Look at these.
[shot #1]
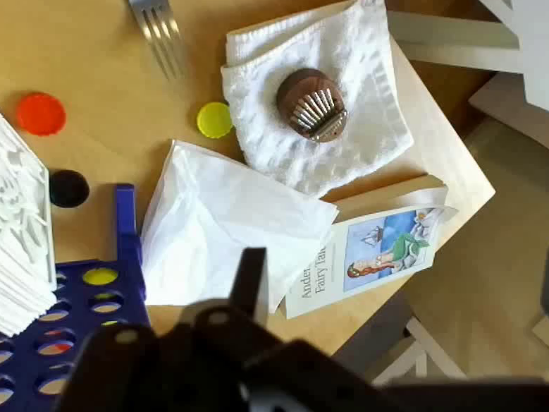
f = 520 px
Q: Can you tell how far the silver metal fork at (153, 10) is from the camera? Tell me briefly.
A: Roughly 38.4 cm from the viewpoint.
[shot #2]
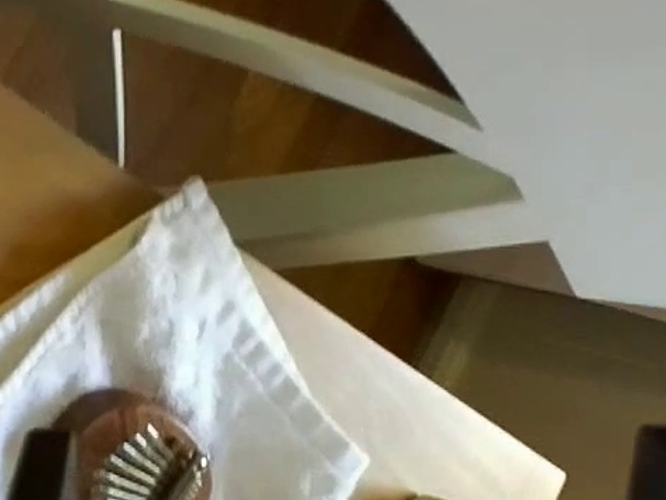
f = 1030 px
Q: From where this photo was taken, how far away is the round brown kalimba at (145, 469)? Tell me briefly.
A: It's about 36.7 cm away.
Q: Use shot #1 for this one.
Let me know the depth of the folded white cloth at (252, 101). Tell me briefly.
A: 43.0 cm from the camera.
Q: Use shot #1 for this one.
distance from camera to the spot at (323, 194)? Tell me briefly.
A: Roughly 49.4 cm.
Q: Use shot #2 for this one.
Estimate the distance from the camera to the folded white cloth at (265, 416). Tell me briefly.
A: 41.4 cm from the camera.
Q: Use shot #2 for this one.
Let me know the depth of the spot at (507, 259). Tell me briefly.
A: Approximately 150.2 cm.
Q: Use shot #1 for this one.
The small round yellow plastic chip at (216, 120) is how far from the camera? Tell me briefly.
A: The depth is 44.7 cm.
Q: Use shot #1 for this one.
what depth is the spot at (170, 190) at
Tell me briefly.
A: The depth is 44.9 cm.
